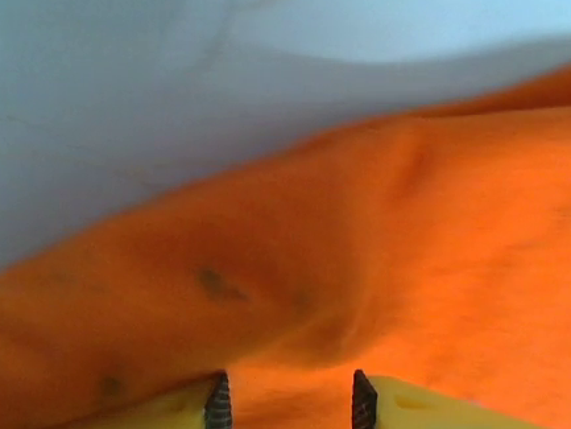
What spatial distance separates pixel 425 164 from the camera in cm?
9.1

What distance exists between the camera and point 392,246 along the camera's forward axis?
0.310ft

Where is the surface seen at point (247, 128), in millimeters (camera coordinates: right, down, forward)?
(-7, -15, 93)

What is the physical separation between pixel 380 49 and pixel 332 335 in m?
0.05

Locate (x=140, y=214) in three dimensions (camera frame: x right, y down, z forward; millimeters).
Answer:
(-24, 0, 87)

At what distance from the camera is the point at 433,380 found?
0.11 m

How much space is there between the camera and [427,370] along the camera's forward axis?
108 mm

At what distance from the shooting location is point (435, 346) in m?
0.11

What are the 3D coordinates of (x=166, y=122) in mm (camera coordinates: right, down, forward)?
(-20, -16, 88)

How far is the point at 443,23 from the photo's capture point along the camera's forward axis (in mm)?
97

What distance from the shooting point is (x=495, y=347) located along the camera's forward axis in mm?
111

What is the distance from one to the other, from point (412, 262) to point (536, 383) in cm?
5.1

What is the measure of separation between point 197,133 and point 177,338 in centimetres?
3.5

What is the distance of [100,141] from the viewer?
0.09 metres

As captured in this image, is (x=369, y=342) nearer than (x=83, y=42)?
No

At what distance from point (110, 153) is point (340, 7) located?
47mm

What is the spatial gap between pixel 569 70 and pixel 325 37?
2.18 inches

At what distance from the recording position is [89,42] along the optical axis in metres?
0.08

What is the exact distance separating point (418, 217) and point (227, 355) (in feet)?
0.14

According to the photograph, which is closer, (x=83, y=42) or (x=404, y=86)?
(x=83, y=42)

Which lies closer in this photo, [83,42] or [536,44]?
[83,42]
